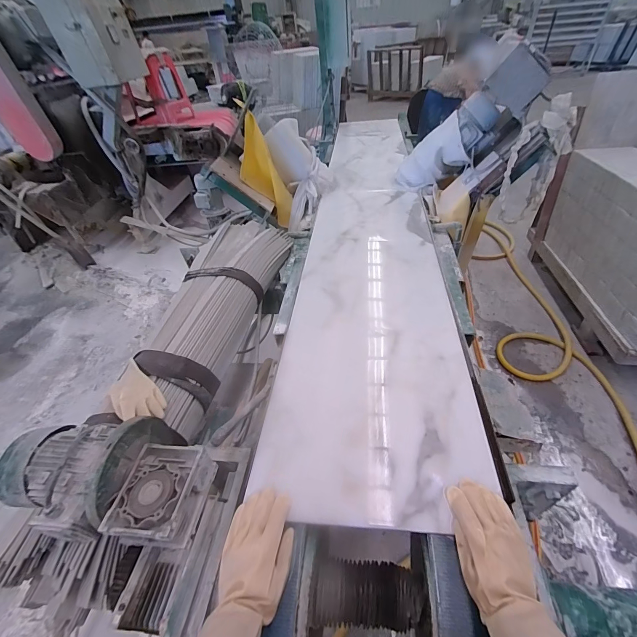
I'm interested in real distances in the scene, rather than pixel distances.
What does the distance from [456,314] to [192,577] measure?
0.791 meters

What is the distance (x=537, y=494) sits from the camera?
1.969ft

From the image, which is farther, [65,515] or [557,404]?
[557,404]

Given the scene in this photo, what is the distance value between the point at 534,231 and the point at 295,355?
205.9 cm

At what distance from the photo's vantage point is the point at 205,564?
539 millimetres

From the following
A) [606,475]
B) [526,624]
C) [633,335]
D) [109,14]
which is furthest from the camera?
[109,14]

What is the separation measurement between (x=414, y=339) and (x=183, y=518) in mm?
612

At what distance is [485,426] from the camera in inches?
24.04

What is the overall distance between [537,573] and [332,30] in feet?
8.564

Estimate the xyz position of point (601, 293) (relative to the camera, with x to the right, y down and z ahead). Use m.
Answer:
(1.393, -0.124, 1.457)

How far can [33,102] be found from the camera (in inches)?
77.90

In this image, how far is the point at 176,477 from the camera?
1.806 feet

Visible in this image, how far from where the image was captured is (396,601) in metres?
0.529

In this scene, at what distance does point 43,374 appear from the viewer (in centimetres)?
182.1

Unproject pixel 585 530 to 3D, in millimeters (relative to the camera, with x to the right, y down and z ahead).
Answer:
(967, 768, 1074)

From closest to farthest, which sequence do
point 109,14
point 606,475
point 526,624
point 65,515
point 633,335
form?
1. point 526,624
2. point 65,515
3. point 606,475
4. point 633,335
5. point 109,14

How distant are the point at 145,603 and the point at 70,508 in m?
0.205

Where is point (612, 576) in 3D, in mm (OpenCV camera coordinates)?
(973, 851, 976)

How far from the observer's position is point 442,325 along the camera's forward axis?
0.814 metres

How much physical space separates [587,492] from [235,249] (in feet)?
5.423

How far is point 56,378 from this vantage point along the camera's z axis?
5.864 feet

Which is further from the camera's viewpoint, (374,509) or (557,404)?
(557,404)

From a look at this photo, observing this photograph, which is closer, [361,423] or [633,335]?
[361,423]
